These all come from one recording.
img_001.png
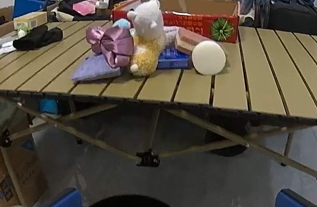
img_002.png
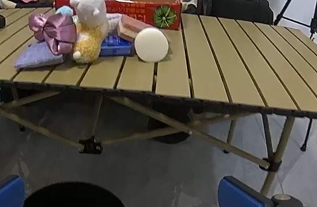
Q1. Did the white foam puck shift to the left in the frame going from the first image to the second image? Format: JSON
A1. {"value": "yes"}

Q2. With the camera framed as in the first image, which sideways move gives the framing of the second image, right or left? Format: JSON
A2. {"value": "right"}

